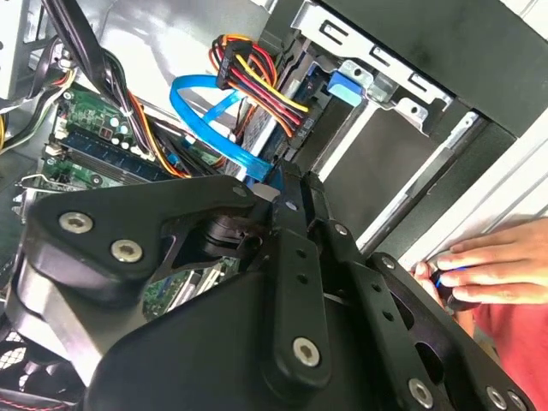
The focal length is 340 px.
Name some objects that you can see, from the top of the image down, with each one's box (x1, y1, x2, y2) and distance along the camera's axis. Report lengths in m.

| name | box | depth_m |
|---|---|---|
| black cable bundle | [43, 0, 151, 152] | 0.203 |
| metal drive bracket | [292, 0, 452, 104] | 0.138 |
| black cable bundle | [27, 36, 61, 99] | 0.226 |
| black power connector | [216, 40, 253, 90] | 0.164 |
| blue plastic latch | [327, 72, 362, 107] | 0.158 |
| green circuit board | [63, 87, 133, 140] | 0.305 |
| black cable bundle | [3, 88, 58, 151] | 0.287 |
| black cable bundle | [150, 119, 218, 176] | 0.276 |
| green circuit board | [42, 157, 122, 189] | 0.334 |

